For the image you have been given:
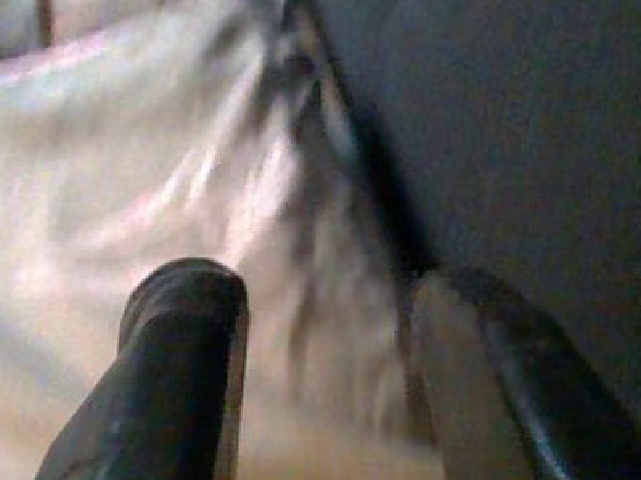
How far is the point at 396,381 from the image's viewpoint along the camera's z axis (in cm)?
24.4

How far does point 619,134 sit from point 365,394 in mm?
122

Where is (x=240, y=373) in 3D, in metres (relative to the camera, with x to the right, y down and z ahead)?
(-0.010, 0.016, 0.078)

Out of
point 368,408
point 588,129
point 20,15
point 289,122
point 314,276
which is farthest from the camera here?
point 20,15

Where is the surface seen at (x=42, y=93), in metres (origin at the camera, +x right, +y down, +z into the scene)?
(-0.162, -0.085, 0.385)

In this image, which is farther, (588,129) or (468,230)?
(468,230)

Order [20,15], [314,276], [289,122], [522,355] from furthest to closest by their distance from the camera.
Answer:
[20,15], [289,122], [314,276], [522,355]

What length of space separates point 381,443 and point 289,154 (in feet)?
0.509

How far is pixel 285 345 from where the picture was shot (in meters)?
0.247

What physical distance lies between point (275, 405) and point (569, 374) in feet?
0.570

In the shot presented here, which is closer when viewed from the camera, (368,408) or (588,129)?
(588,129)

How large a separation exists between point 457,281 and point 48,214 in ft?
0.910

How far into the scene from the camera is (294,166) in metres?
0.316

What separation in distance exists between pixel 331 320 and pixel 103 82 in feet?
0.728

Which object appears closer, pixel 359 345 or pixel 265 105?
pixel 359 345

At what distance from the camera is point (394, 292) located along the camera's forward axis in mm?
288

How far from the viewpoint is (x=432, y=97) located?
306 mm

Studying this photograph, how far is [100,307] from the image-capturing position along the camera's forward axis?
0.895 ft

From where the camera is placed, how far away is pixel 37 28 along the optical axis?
23.25 inches

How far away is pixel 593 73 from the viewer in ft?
0.626

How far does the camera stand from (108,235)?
0.307 meters

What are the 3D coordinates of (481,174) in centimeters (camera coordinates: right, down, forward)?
(6.5, -2.6, 26.5)

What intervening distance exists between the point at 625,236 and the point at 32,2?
578mm
